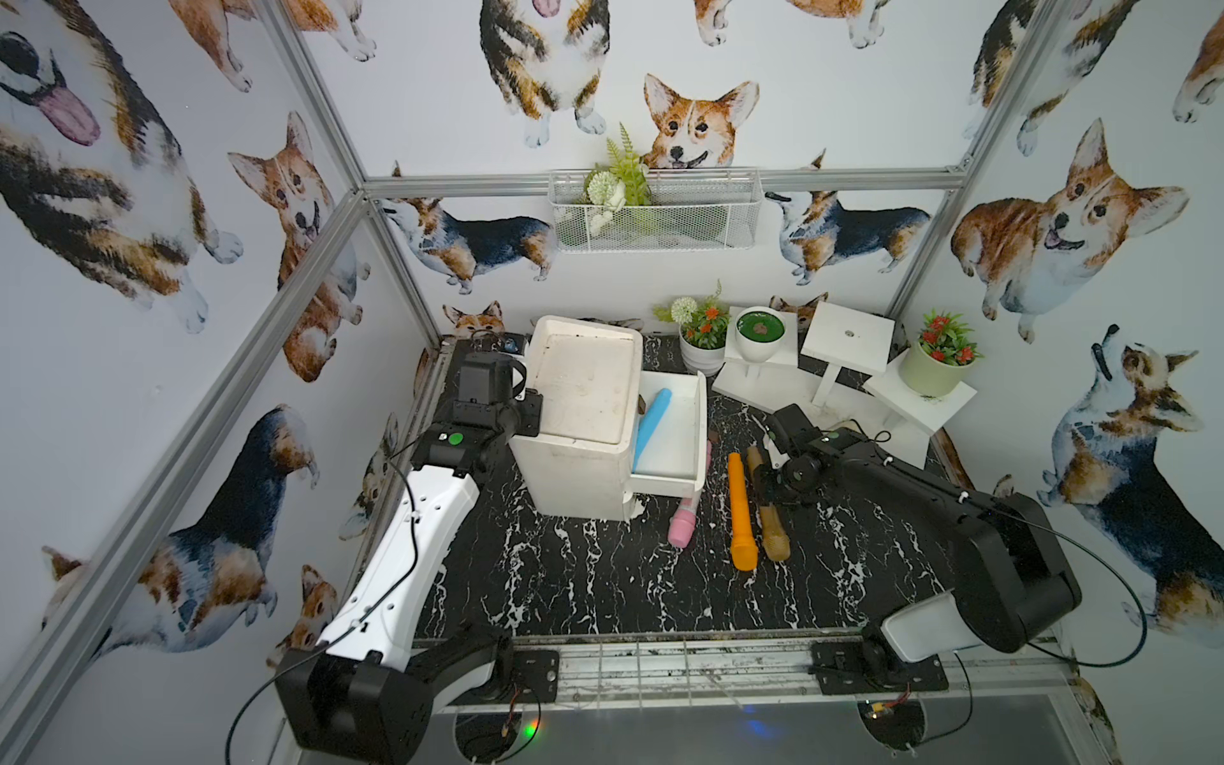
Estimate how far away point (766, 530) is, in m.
0.881
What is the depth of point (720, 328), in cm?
103.7
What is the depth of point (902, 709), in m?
0.735
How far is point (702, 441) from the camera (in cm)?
86.9
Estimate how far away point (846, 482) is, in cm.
61.5
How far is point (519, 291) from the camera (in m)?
1.110
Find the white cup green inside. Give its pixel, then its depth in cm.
(759, 331), 92.5 cm
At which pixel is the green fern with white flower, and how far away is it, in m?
(607, 194), 0.835 m
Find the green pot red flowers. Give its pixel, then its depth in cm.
(932, 367), 84.5 cm
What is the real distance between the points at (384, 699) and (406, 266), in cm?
93.4
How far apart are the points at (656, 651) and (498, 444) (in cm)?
48.0
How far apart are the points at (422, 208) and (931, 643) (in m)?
1.136
